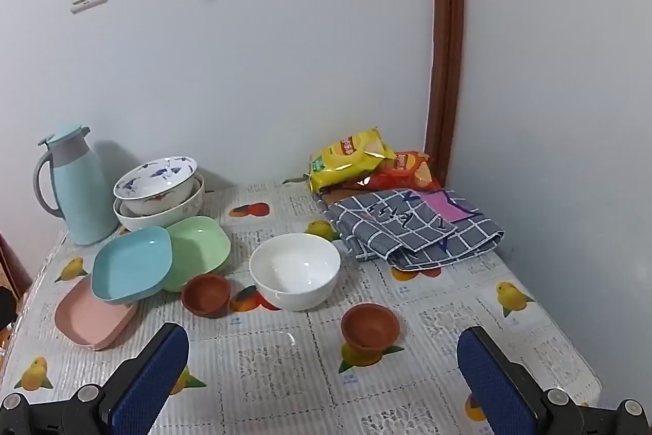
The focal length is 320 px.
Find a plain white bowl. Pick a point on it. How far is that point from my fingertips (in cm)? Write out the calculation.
Where the fingertips would meet: pixel (326, 323), depth ≈ 12.9 cm
Plain white bowl: pixel (295, 270), depth ≈ 47.0 cm
Forward = object depth − fingertip depth = 47.0 − 12.9 = 34.1 cm
Right of the fingertips ≈ -4.2 cm
Down from the fingertips ≈ 1.4 cm
Total distance = √(forward² + right² + down²) = √(34.1² + (-4.2)² + 1.4²) = 34.4 cm
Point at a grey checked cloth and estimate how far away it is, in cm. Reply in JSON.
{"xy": [412, 230], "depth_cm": 52.1}
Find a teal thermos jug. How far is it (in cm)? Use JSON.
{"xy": [81, 188], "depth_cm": 48.1}
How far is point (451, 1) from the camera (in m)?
0.552
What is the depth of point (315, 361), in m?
0.362
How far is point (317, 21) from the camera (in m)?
0.563
